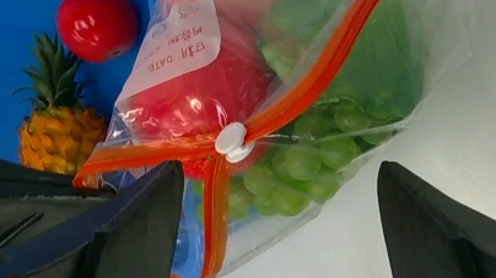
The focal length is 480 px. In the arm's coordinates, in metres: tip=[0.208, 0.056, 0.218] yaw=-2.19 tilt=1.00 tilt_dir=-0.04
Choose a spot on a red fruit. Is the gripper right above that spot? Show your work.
Red fruit: pixel (96, 17)
Going straight down, the gripper lands at: (494, 118)
Offset right in the image ≈ -0.360 m
Offset up in the image ≈ 0.086 m
Image right, in the arm's axes = (cos(yaw), sin(yaw)) = (cos(-2.19), sin(-2.19)) = (-0.580, -0.814)
Image up, in the arm's axes = (-sin(yaw), cos(yaw)) = (0.814, -0.580)
Move = offset right × image right + offset up × image up = -0.360 × (-0.580, -0.814) + 0.086 × (0.814, -0.580) = (0.279, 0.243) m
Goal = tip + move = (0.208, 0.056) + (0.279, 0.243) = (0.487, 0.299) m
Length of the move = √(0.279² + 0.243²) = 0.370 m
Lined up (within 0.02 m)? 0.370 ≥ 0.02, so no
